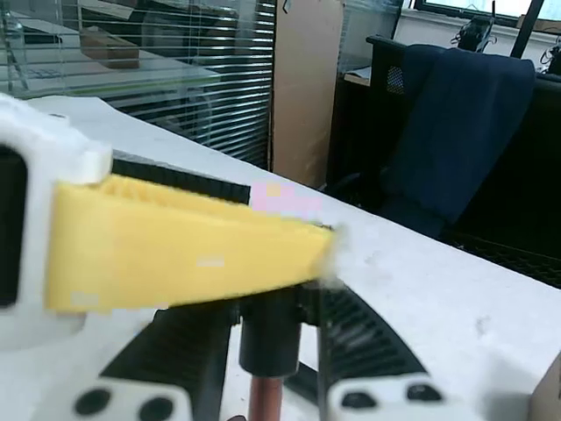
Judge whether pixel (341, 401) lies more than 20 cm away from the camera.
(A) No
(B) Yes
A
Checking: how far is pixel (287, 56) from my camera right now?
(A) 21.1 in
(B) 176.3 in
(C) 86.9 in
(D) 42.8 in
D
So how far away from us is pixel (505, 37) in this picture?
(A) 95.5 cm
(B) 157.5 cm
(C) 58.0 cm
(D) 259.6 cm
B
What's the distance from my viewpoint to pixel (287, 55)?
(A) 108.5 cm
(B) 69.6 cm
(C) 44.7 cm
A
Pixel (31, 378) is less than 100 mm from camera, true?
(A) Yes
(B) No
B
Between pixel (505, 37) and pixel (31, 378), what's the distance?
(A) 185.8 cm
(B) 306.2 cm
A
